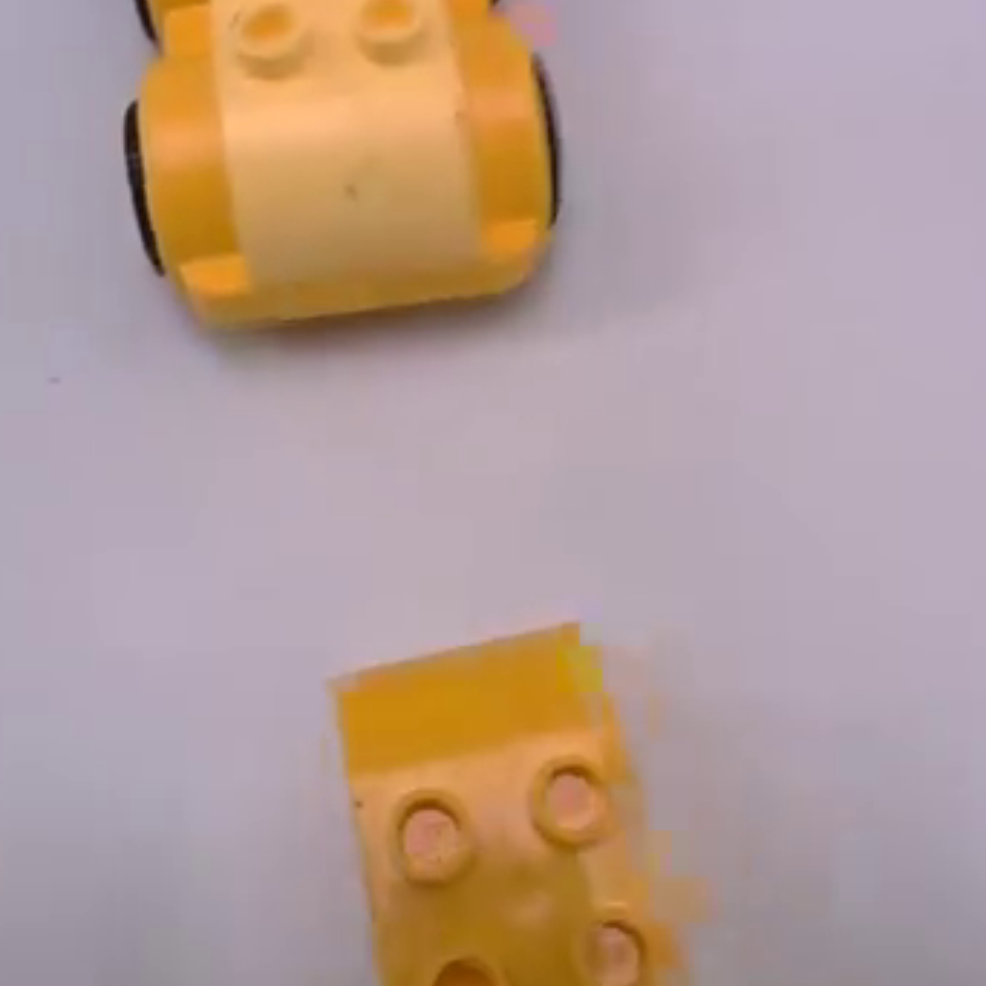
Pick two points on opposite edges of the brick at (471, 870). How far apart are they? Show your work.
Physical size ≈ 2.9 cm
Edges: (367, 889), (646, 841)
Size in the image = sqrt((646 - 367)^2 + (889 - 841)^2) = 283 px
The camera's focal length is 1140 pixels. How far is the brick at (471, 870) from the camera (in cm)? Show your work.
Distance = focal length * physical size / size in the image = 1140 * 2.9 / 283 = 11.7 cm
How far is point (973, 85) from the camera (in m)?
0.20
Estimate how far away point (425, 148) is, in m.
0.15
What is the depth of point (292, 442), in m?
0.17
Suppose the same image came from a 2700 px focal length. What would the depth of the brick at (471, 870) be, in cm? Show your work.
Distance = focal length * physical size / size in the image = 2700 * 2.9 / 283 = 27.7 cm
